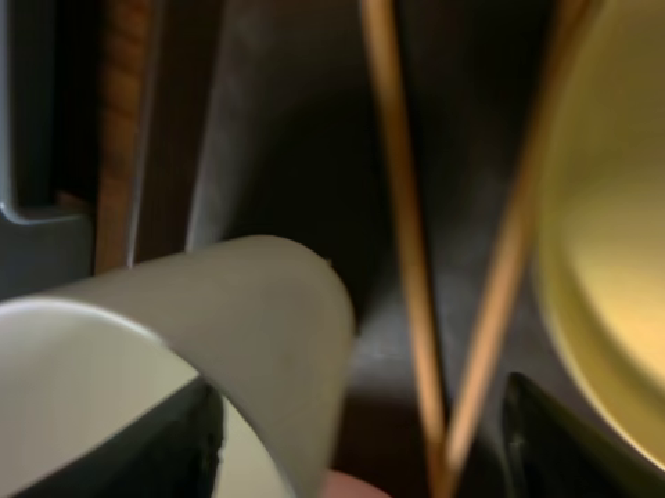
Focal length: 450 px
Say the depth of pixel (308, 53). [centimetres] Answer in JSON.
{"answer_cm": 13.5}

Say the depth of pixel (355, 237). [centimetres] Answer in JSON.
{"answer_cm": 14.7}

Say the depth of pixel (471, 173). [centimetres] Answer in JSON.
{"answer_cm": 13.2}

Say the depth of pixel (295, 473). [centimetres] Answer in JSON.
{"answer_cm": 8.5}

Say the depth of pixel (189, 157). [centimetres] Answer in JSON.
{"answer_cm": 15.3}

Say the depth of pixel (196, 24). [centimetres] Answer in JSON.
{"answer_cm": 14.1}

